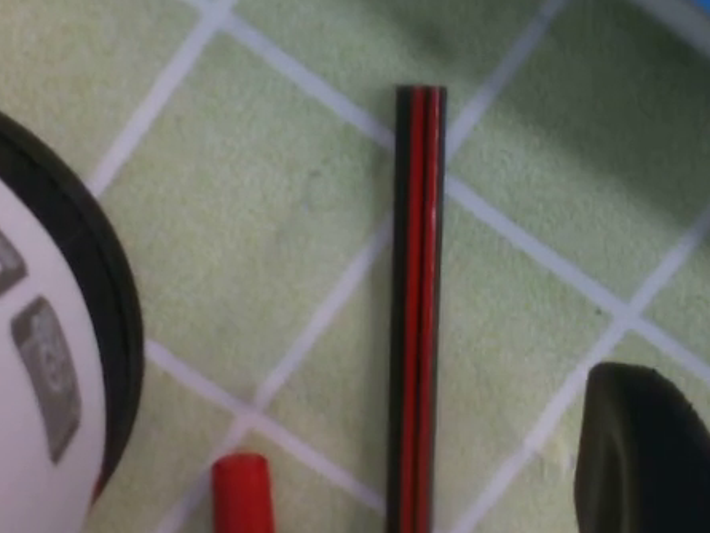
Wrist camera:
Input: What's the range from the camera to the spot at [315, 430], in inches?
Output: The depth is 6.0in.
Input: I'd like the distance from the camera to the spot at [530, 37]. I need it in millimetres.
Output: The depth is 143mm.
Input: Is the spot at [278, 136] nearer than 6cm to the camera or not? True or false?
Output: False.
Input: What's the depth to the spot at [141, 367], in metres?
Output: I'd say 0.146m.
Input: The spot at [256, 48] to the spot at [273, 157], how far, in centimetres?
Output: roughly 1.6cm
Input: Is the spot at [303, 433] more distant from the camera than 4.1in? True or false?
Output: True.
